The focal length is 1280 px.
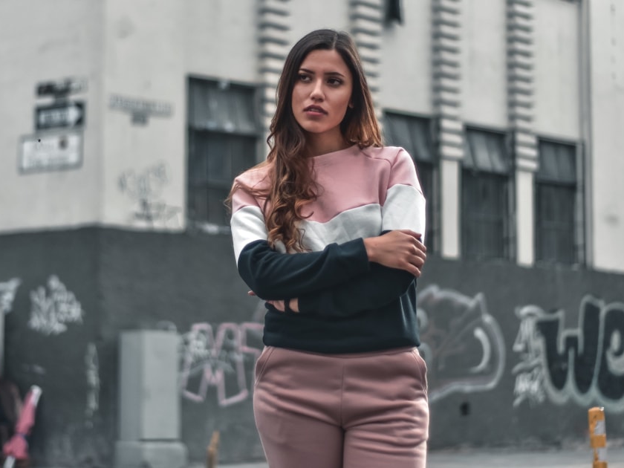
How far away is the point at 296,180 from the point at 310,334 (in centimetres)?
39

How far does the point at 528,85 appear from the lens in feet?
62.1

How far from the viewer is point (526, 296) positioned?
18605 mm

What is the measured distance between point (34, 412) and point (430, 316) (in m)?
5.69

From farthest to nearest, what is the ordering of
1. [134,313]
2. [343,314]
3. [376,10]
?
[376,10] > [134,313] > [343,314]

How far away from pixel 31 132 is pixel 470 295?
21.4ft

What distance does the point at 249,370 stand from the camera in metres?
15.2

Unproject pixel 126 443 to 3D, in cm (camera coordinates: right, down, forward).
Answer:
(-197, 223, 1363)

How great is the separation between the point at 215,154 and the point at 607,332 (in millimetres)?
7634

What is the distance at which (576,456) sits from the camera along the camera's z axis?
56.0ft

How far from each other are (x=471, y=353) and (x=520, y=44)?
4657 mm

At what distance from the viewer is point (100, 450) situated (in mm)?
13877

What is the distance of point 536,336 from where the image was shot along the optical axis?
1875cm

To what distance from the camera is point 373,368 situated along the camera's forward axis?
10.2 feet

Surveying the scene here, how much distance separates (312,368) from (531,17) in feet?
54.8

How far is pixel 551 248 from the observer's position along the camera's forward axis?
19.2 meters

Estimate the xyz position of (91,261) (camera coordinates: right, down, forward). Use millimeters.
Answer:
(-2412, 305, 14024)

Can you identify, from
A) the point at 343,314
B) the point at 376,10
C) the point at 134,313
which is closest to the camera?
the point at 343,314

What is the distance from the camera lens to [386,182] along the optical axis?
3.23 metres

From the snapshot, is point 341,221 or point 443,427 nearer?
point 341,221

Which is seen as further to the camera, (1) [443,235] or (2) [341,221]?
(1) [443,235]

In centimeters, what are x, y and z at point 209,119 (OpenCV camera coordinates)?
(-121, -136, 1521)

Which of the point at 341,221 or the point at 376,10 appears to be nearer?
the point at 341,221
